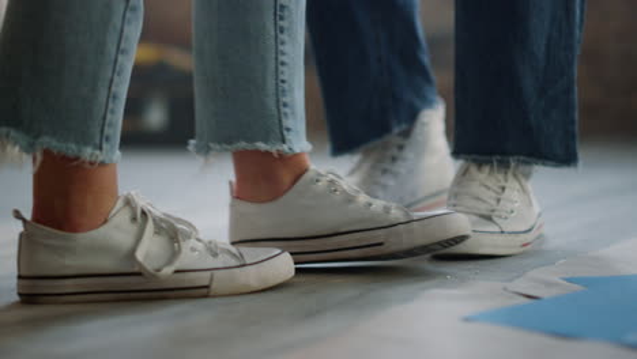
Tell me if the point at [524, 38] is beyond 2.5 m from the camera.

No

how much deeper in the frame is the frayed denim hem at [515, 161] than the point at [14, 159]

About 0.31 m

depth from camera for the white sneaker at [139, 261]

About 1.03 m

